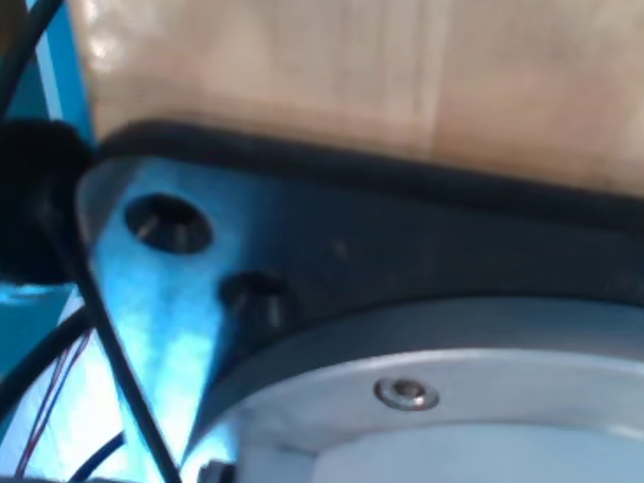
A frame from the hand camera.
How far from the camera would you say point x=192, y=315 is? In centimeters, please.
15.9 cm
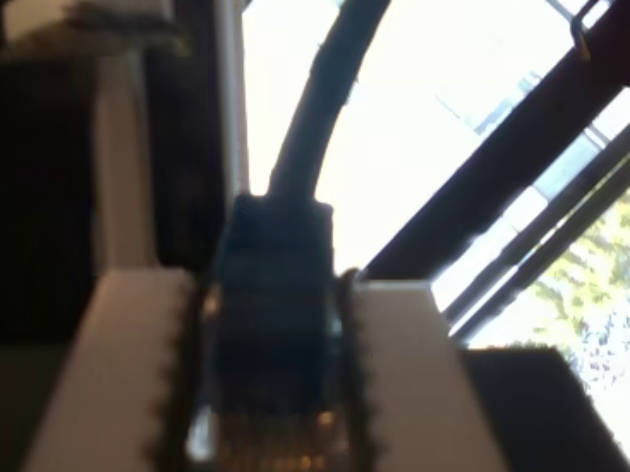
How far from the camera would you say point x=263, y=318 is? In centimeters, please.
12.1 cm
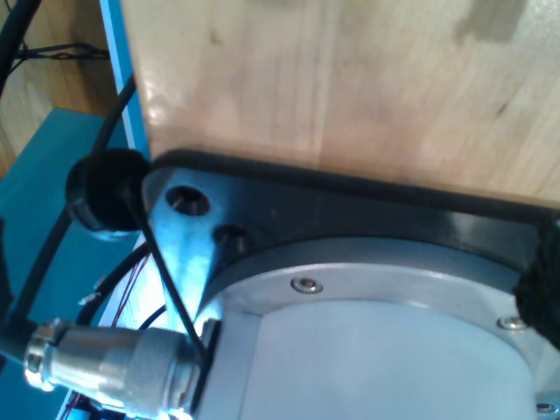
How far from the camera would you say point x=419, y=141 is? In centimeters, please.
12.1 cm
